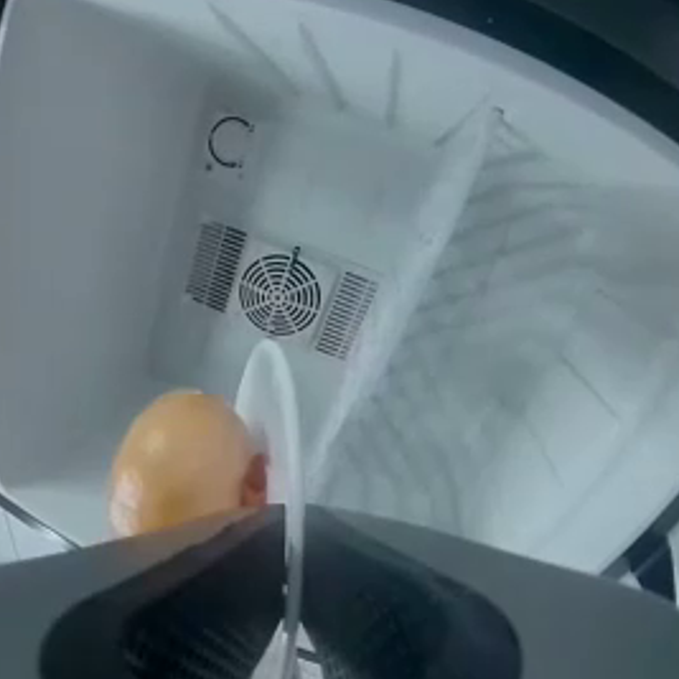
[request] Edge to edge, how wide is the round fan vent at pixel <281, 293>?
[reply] 3.1 inches wide.
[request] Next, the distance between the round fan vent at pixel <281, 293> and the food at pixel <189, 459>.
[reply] My estimate is 9.6 inches.
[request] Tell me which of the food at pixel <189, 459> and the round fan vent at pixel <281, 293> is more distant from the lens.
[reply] I think the round fan vent.
